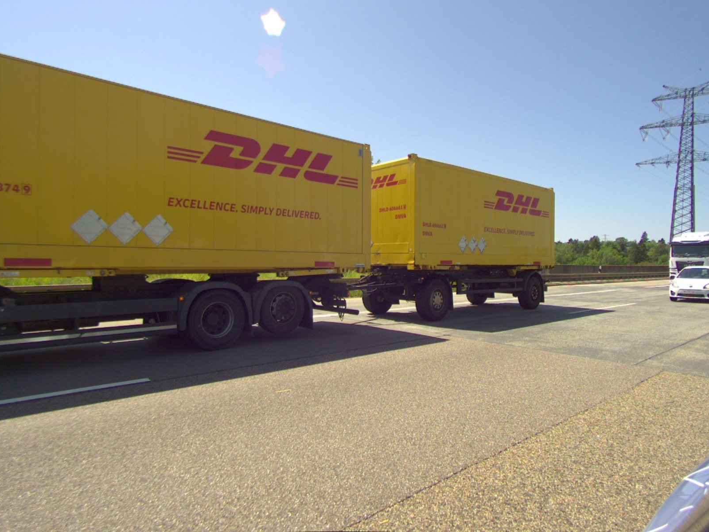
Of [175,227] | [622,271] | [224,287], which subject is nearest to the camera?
[175,227]

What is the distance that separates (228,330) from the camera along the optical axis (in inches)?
302

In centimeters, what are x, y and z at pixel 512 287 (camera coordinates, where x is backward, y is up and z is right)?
(-1383, -66, 491)

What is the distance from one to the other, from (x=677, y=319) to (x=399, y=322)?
301 inches

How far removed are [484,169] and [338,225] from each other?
582 cm

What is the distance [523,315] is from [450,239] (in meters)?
3.13

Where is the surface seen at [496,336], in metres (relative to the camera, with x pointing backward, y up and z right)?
(-8.95, -1.36, 2.84)

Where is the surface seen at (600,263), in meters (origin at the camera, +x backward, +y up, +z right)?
(-39.75, 0.22, 21.94)

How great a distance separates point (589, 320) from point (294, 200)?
8.30m

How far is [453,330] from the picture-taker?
32.0 ft

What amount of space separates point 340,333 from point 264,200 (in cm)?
308

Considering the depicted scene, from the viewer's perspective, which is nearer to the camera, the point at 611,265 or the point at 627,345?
the point at 627,345

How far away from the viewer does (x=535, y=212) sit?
573 inches

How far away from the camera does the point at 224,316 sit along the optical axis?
7.77 meters

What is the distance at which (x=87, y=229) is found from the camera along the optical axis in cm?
622

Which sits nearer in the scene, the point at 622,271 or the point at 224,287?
the point at 224,287

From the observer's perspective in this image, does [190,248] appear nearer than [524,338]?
Yes

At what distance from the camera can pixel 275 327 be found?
817 centimetres

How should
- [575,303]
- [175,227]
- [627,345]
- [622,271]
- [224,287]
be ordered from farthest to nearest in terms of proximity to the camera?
[622,271], [575,303], [627,345], [224,287], [175,227]

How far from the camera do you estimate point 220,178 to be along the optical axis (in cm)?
737

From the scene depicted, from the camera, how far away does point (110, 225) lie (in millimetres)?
6308

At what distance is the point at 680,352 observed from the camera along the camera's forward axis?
751 centimetres

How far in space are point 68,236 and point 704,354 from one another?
9932 millimetres
